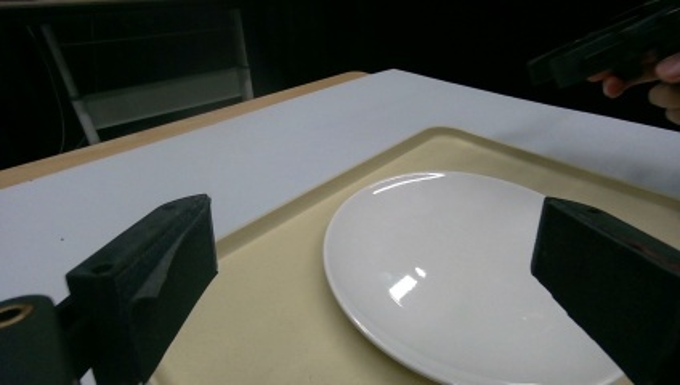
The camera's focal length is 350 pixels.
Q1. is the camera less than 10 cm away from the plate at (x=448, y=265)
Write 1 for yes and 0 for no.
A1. 0

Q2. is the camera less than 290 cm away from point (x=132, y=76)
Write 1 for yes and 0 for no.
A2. 1

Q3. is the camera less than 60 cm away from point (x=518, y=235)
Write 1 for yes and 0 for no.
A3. 1

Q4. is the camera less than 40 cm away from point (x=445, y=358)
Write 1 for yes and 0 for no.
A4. 1

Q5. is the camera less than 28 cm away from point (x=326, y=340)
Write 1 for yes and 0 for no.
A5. 1

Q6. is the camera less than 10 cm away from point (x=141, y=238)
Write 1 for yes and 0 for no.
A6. 1

